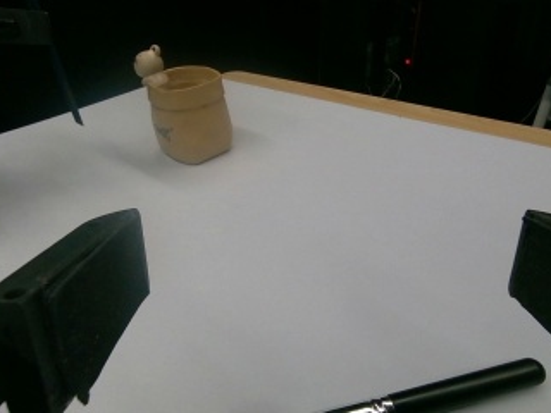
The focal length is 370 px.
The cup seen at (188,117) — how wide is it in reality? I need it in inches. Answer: It measures about 2.8 inches.
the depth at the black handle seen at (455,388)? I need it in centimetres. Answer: 15.9 centimetres.
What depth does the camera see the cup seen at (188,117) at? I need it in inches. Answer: That's 13.5 inches.
